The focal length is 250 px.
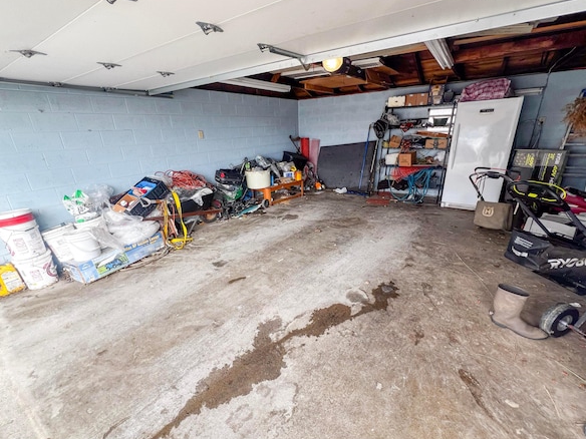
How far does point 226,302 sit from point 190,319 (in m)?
0.32

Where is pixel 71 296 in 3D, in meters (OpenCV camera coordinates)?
(-2.20, 0.76, 2.47)

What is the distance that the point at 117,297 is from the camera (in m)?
2.40

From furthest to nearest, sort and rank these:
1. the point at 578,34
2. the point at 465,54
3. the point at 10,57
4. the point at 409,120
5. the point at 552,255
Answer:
1. the point at 409,120
2. the point at 465,54
3. the point at 578,34
4. the point at 552,255
5. the point at 10,57

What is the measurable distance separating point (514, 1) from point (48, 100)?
422 centimetres

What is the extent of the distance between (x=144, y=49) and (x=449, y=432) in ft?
9.90

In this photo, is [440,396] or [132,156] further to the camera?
[132,156]

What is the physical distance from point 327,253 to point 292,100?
4835mm

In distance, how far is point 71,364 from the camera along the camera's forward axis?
168 cm

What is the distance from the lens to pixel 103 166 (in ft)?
11.1

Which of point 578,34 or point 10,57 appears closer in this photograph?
point 10,57

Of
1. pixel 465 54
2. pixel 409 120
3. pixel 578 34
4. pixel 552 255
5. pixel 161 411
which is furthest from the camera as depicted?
pixel 409 120

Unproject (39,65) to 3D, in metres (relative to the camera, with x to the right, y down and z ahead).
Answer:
(-2.03, -1.23, 2.03)

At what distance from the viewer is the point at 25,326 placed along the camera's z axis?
2.07 meters

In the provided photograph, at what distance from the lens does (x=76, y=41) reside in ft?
5.24

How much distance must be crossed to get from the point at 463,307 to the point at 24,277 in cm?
420

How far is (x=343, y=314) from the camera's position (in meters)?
2.04

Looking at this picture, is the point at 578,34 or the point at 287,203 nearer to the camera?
the point at 578,34

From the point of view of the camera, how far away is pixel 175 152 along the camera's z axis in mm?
4191

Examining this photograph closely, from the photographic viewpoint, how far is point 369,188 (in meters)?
5.69

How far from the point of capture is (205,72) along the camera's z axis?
2789 mm

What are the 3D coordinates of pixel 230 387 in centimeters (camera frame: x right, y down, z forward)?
(-37, 100, 148)

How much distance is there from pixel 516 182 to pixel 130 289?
3.50 m
